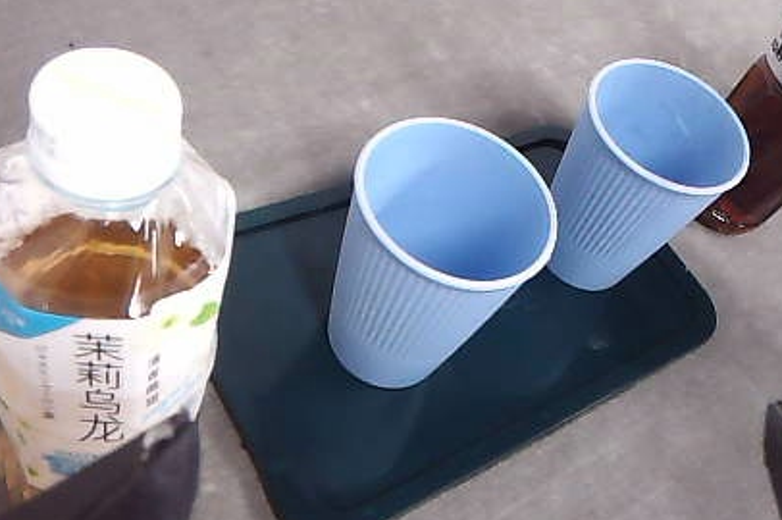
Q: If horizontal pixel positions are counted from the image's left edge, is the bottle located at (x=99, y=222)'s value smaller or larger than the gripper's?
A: smaller
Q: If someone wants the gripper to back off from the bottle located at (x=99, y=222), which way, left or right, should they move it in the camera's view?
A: right
